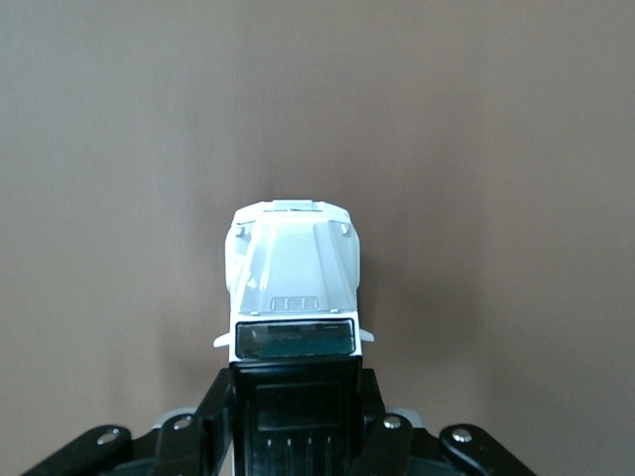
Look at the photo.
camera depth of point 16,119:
6.1 inches
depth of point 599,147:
7.2 inches
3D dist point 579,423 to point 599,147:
5.4 inches
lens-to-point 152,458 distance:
4.1 inches
